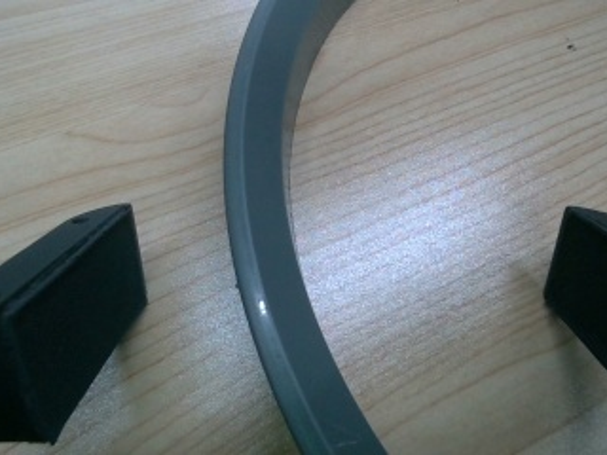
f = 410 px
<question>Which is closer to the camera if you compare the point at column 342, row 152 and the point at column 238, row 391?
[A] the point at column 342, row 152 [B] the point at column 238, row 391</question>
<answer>B</answer>
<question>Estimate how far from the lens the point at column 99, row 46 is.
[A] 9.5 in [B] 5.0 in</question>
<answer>B</answer>
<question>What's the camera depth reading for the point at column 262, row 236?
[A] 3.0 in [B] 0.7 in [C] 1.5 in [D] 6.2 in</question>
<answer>A</answer>
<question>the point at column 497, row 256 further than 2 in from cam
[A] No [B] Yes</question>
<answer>B</answer>
